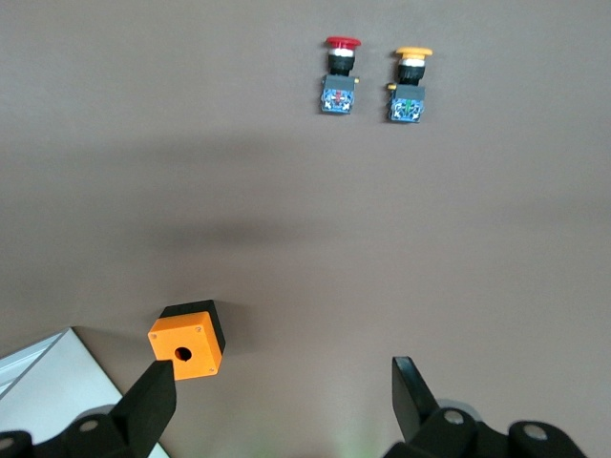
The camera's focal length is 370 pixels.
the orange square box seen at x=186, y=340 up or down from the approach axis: down
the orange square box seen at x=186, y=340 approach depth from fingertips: 0.29 m
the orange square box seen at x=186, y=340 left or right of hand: left
